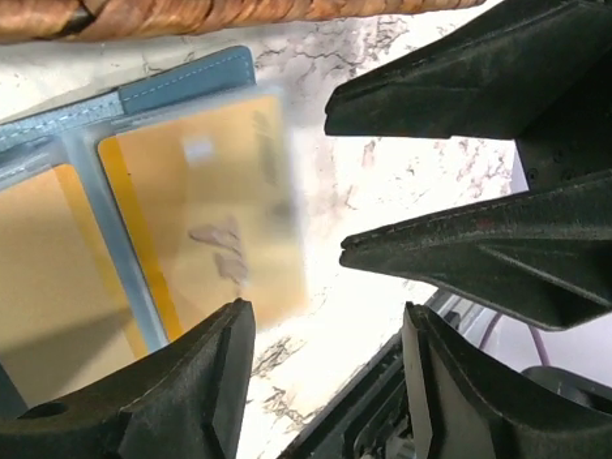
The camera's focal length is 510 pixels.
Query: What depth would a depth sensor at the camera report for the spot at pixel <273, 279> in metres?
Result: 0.233
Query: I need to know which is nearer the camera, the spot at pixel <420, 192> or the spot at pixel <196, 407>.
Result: spot at pixel <196, 407>
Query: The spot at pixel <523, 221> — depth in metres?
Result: 0.122
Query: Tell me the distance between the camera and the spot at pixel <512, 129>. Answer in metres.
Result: 0.181
